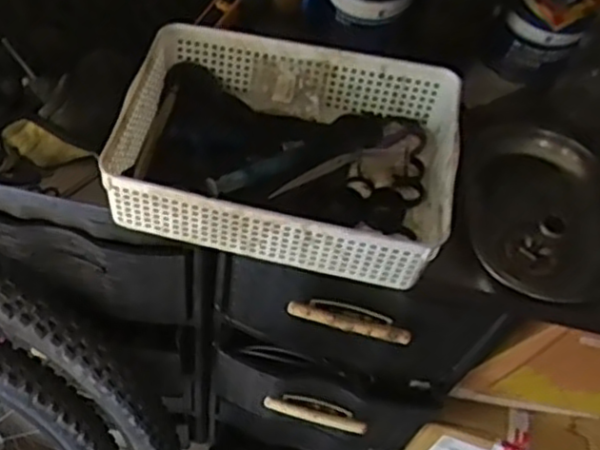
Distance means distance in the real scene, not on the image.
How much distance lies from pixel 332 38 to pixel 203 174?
0.28 meters

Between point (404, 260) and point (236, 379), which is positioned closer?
point (404, 260)

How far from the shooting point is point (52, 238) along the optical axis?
0.81m

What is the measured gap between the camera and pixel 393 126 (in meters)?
0.85

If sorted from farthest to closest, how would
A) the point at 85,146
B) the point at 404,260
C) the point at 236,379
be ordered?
the point at 236,379, the point at 85,146, the point at 404,260

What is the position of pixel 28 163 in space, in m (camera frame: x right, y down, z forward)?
(-0.302, -0.070, 0.757)

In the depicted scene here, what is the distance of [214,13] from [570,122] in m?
0.44

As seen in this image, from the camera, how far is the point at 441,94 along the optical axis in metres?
0.81

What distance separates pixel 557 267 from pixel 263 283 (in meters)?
0.31

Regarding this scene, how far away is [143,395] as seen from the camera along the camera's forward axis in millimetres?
914

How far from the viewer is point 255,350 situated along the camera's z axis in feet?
3.00

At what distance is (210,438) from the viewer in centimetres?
142.0

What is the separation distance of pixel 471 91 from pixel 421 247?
15.46 inches

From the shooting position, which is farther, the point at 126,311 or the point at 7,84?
the point at 126,311

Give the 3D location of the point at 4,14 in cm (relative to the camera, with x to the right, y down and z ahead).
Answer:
(-35.2, -25.1, 82.1)

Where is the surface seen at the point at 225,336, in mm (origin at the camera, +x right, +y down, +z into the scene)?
(-105, 155, 970)

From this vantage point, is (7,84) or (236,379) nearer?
(7,84)

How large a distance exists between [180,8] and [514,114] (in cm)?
41.7

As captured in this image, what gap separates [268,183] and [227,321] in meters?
0.26

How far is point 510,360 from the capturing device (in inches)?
36.26

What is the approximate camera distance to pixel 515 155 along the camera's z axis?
33.13 inches

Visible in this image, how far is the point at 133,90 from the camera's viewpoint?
0.73 m

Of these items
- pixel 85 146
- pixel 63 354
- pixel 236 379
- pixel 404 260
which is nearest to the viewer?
pixel 404 260
